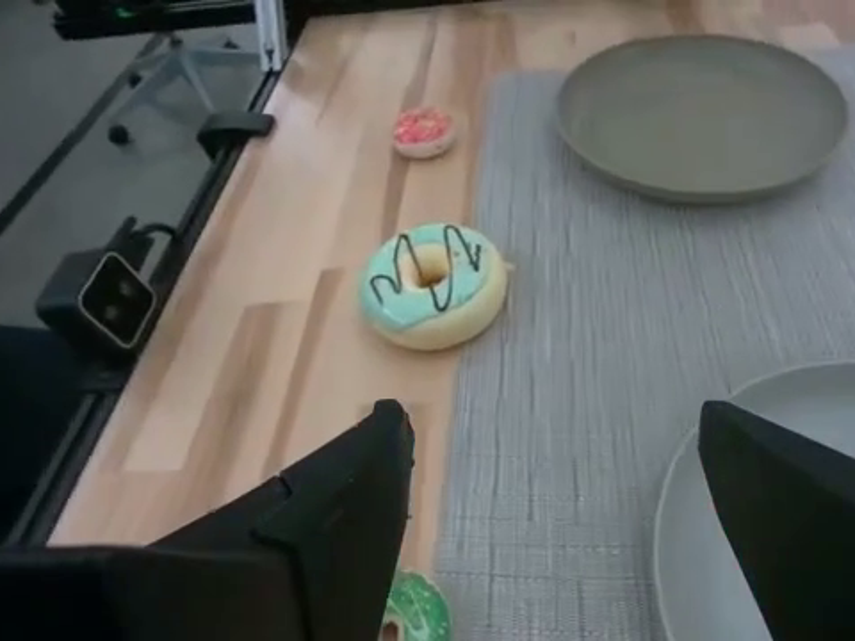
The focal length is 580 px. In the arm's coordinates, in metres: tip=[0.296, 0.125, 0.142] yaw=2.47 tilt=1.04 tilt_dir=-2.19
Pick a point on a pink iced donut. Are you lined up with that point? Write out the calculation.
Pink iced donut: pixel (423, 130)
Where the gripper would land, going straight down: (558, 615)
Offset right in the image ≈ -0.083 m
Offset up in the image ≈ 0.324 m
Image right, in the arm's axes = (cos(yaw), sin(yaw)) = (cos(2.47), sin(2.47)) = (-0.783, 0.622)
Image up, in the arm's axes = (-sin(yaw), cos(yaw)) = (-0.622, -0.783)
Move = offset right · image right + offset up · image up = -0.083 · (-0.783, 0.622) + 0.324 · (-0.622, -0.783) = (-0.137, -0.305) m
New position = tip + move = (0.296, 0.125) + (-0.137, -0.305) = (0.159, -0.180) m
Distance to move = √((-0.137)² + (-0.305)²) = 0.334 m
Lined up (within 0.02 m)? 0.334 ≥ 0.02, so no
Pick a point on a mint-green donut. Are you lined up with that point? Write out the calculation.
Mint-green donut: pixel (399, 305)
Where the gripper would land, going straight down: (558, 615)
Offset right in the image ≈ -0.077 m
Offset up in the image ≈ 0.146 m
Image right, in the arm's axes = (cos(yaw), sin(yaw)) = (cos(2.47), sin(2.47)) = (-0.783, 0.622)
Image up, in the arm's axes = (-sin(yaw), cos(yaw)) = (-0.622, -0.783)
Move = offset right · image right + offset up · image up = -0.077 · (-0.783, 0.622) + 0.146 · (-0.622, -0.783) = (-0.031, -0.162) m
New position = tip + move = (0.296, 0.125) + (-0.031, -0.162) = (0.265, -0.037) m
Distance to move = √((-0.031)² + (-0.162)²) = 0.165 m
Lined up (within 0.02 m)? 0.165 ≥ 0.02, so no
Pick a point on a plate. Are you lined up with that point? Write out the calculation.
Plate: pixel (704, 116)
Where the gripper would land, going straight down: (558, 615)
Offset right in the image ≈ 0.124 m
Offset up in the image ≈ 0.331 m
Image right, in the arm's axes = (cos(yaw), sin(yaw)) = (cos(2.47), sin(2.47)) = (-0.783, 0.622)
Image up, in the arm's axes = (-sin(yaw), cos(yaw)) = (-0.622, -0.783)
Move = offset right · image right + offset up · image up = 0.124 · (-0.783, 0.622) + 0.331 · (-0.622, -0.783) = (-0.303, -0.182) m
New position = tip + move = (0.296, 0.125) + (-0.303, -0.182) = (-0.007, -0.057) m
Distance to move = √((-0.303)² + (-0.182)²) = 0.353 m
Lined up (within 0.02 m)? 0.353 ≥ 0.02, so no
